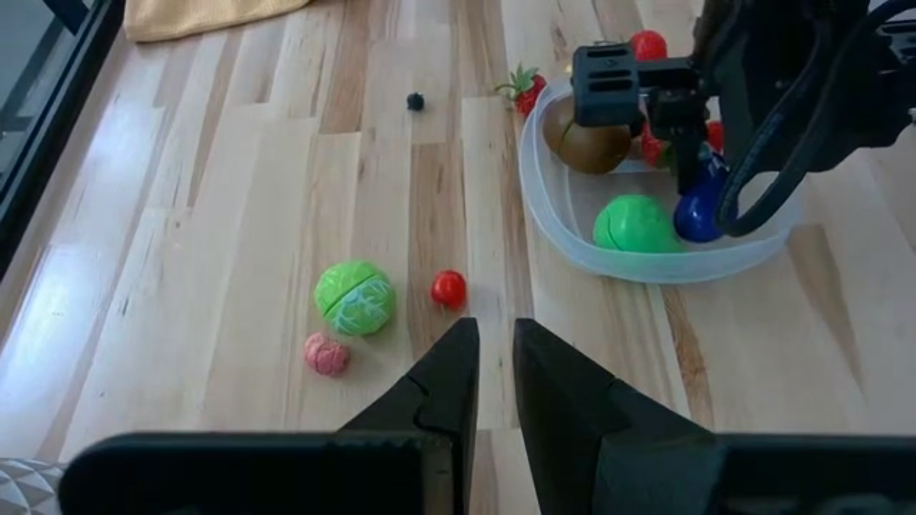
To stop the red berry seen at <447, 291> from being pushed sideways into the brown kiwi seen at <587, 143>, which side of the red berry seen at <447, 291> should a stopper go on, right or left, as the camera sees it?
right
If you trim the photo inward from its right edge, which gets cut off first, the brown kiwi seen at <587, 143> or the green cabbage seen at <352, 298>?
the brown kiwi
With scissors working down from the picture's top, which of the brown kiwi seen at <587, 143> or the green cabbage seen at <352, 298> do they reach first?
the brown kiwi
